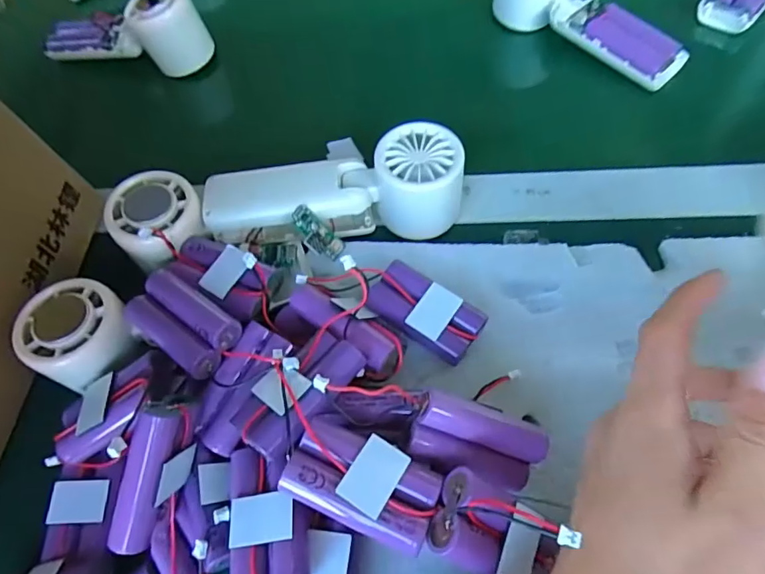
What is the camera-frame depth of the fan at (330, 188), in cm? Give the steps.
Edges: (204, 184), (463, 181)
Real size parallel to the image plane ≈ 16.9 cm
Apparent size = √((463 − 204)² + (184 − 181)²) = 259 px
Focal length ≈ 490 px
Distance from the camera = focal length × real size ÷ apparent size = 490 × 16.9 ÷ 259 = 32.0 cm
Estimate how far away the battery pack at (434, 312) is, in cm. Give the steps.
Edges: (373, 281), (469, 346)
Real size parallel to the image plane ≈ 6.8 cm
Apparent size = √((469 − 373)² + (346 − 281)²) = 116 px
Distance from the camera = focal length × real size ÷ apparent size = 490 × 6.8 ÷ 116 = 28.7 cm
